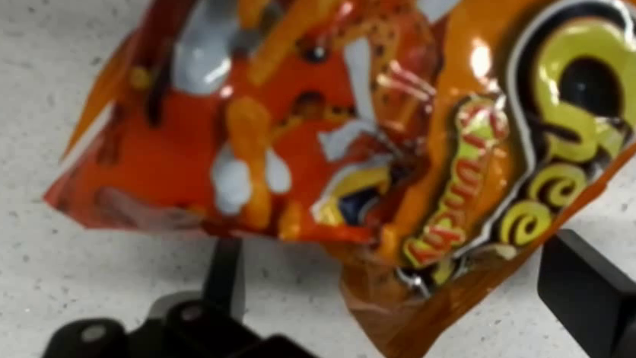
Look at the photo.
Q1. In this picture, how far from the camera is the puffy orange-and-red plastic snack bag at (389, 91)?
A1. 9.2 cm

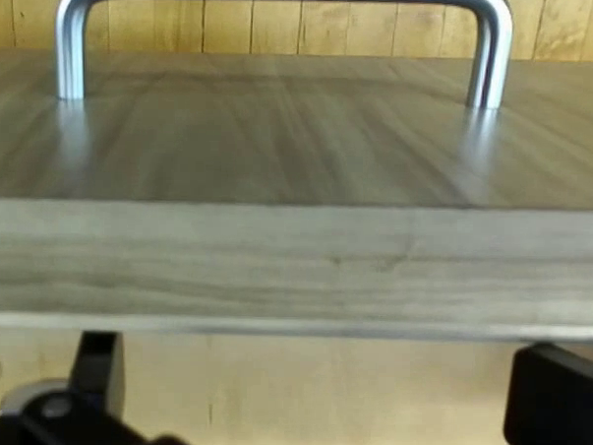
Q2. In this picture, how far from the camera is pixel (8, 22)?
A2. 83.7 cm

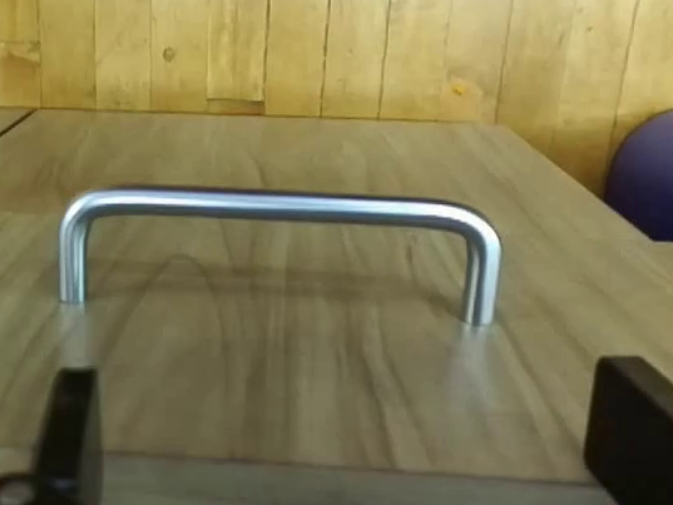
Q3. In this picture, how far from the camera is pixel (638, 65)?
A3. 95.8 cm

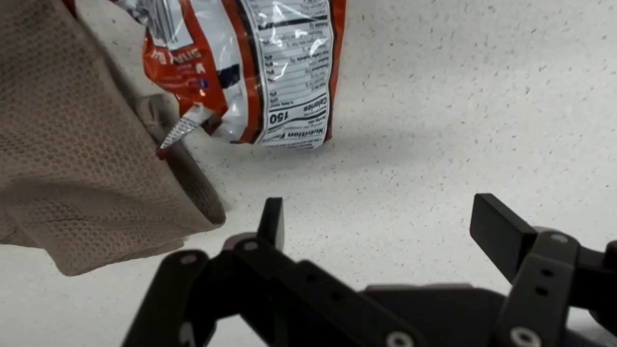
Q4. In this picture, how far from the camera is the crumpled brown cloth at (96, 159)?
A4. 22.6 cm

